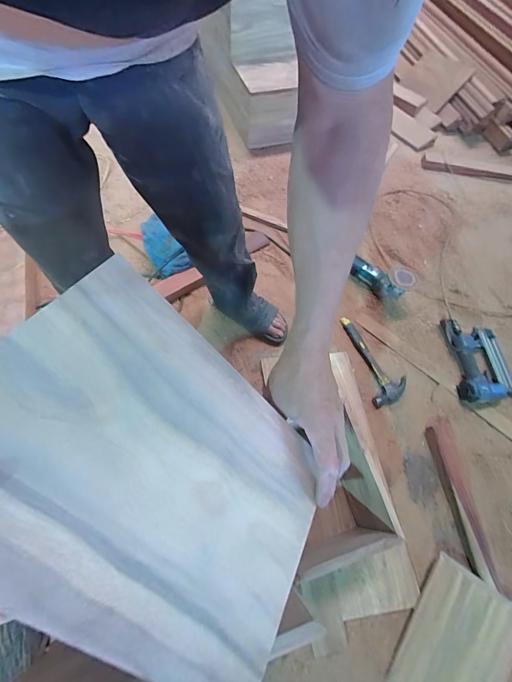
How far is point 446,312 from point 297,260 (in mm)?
928

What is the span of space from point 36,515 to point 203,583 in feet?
0.420

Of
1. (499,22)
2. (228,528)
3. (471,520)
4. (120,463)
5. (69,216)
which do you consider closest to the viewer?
(120,463)

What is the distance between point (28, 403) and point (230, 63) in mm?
1474

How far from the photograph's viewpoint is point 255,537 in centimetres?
27.3

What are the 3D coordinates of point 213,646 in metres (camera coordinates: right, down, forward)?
(-0.030, 0.217, 0.228)

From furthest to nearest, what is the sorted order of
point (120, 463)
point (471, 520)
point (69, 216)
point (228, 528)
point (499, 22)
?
1. point (499, 22)
2. point (471, 520)
3. point (69, 216)
4. point (228, 528)
5. point (120, 463)

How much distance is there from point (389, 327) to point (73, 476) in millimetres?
1027

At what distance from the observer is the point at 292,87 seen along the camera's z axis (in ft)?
4.141

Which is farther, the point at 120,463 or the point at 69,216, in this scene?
the point at 69,216

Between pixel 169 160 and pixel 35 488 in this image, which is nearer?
pixel 35 488

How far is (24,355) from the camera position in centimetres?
20.0

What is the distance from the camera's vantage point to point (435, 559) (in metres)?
0.746

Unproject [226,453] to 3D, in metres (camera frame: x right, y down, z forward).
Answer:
(-0.026, 0.097, 0.276)

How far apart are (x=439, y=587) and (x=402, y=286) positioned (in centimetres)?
76.9

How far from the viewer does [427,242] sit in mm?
1230

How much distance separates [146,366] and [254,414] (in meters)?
0.112

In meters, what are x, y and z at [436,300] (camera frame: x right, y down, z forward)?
(0.607, -0.138, 1.084)

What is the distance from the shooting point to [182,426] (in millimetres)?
257

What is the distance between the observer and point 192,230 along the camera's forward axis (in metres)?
0.647

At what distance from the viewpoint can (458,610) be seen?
69.4cm

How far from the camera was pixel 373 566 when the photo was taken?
0.741 metres
